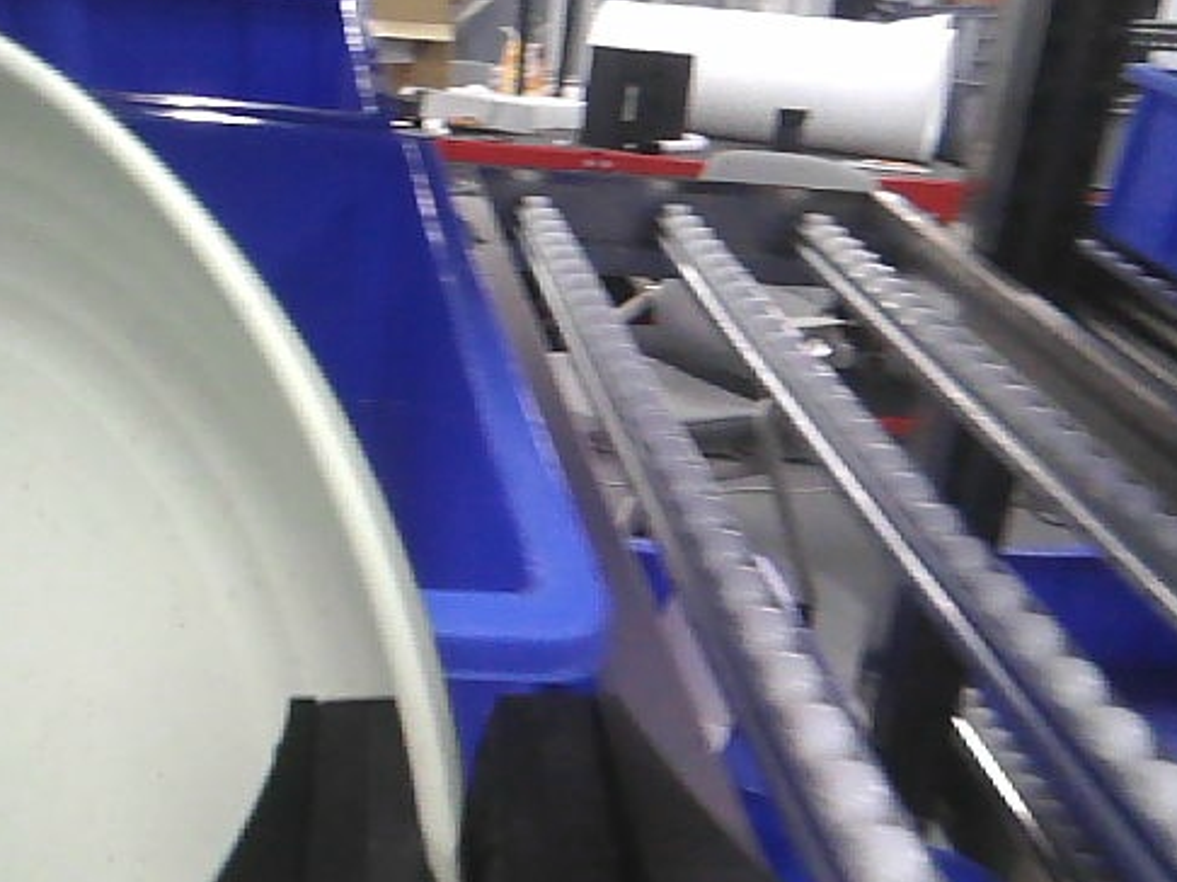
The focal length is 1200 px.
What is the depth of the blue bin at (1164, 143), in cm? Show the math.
Actual span ≈ 17.5 cm
Opposite edges: (1164, 69), (1164, 267)
Apparent span = 267 − 69 = 198 px
Depth = focal length × actual span / apparent span = 1200 × 17.5 / 198 = 106.1 cm
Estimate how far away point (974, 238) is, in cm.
109.5
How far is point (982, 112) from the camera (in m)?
1.068
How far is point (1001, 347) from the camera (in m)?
0.980
